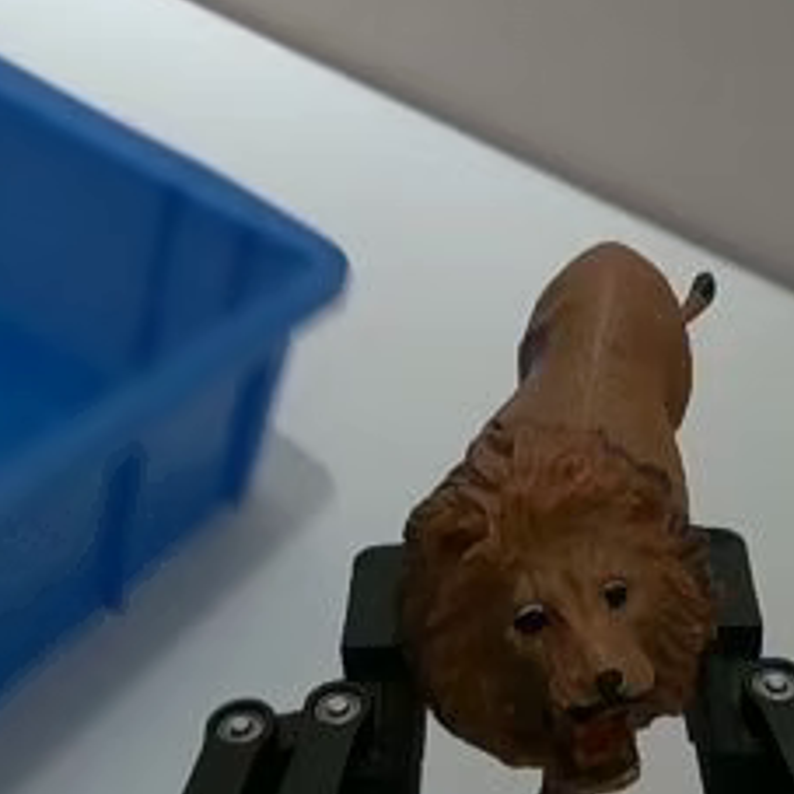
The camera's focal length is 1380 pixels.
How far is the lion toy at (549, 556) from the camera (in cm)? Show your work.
True size ~ 3.2 cm
Opposite edges: (406, 560), (703, 553)
Size in the image = sqrt((703 - 406)**2 + (560 - 553)**2) = 297 px
Distance = focal length * true size / size in the image = 1380 * 3.2 / 297 = 14.9 cm
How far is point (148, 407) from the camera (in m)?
0.270
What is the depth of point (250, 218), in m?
0.338
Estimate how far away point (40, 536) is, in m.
0.263
